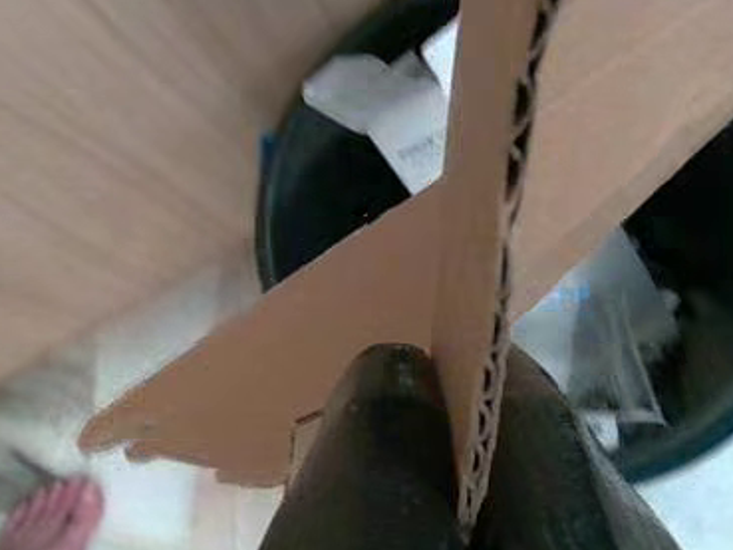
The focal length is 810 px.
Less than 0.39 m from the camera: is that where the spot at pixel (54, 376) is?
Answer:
No
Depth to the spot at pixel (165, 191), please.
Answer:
Approx. 0.491 m
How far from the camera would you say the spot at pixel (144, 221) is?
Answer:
Approx. 0.509 m
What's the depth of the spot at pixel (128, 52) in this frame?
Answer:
Approx. 0.371 m
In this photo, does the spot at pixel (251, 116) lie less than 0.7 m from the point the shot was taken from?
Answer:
Yes
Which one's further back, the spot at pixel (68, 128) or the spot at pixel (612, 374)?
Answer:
The spot at pixel (612, 374)
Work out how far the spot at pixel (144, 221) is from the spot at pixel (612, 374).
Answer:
Approx. 0.318 m
